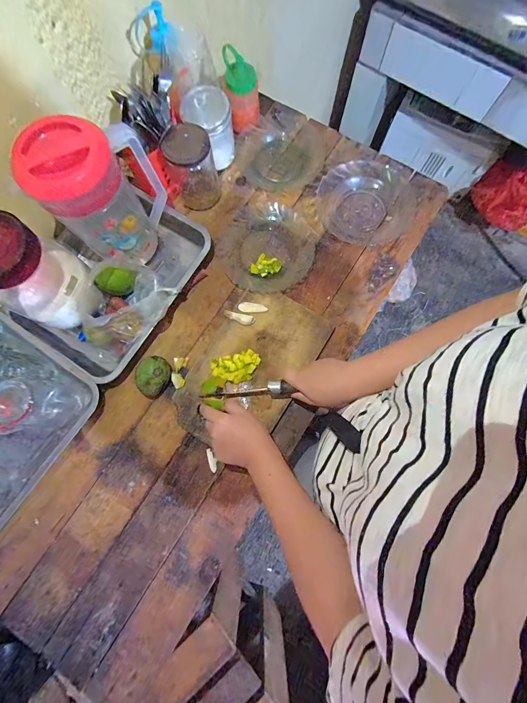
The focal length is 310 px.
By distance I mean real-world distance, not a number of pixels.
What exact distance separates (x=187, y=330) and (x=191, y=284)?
0.300ft

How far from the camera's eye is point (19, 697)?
0.496 metres

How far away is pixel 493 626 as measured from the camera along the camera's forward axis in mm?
143

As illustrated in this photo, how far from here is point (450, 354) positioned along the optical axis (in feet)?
0.808

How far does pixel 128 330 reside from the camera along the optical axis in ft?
1.718

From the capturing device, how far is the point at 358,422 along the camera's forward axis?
38.9 cm

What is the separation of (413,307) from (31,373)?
4.459 ft

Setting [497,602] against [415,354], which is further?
[415,354]

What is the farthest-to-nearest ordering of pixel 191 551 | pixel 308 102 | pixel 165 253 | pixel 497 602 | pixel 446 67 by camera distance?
pixel 308 102 > pixel 446 67 > pixel 165 253 > pixel 191 551 > pixel 497 602

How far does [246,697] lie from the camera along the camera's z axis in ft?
2.352

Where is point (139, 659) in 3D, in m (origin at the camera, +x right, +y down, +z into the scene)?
(-0.192, 0.475, 0.479)

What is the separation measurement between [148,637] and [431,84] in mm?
1631

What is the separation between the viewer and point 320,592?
29.8cm

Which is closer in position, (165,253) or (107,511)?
(107,511)

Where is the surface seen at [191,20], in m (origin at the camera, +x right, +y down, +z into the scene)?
(-0.133, -0.615, 0.576)

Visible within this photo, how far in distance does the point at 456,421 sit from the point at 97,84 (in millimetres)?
694

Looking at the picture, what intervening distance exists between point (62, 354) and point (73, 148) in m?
0.317

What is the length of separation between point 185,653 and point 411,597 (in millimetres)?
861

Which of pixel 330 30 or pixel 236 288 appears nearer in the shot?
pixel 236 288

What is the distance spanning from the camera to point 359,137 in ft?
4.517

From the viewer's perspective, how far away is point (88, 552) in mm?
517

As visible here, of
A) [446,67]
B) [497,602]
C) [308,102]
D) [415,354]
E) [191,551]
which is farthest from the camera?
[308,102]

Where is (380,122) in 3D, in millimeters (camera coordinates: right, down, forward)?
(489, -960, 1300)
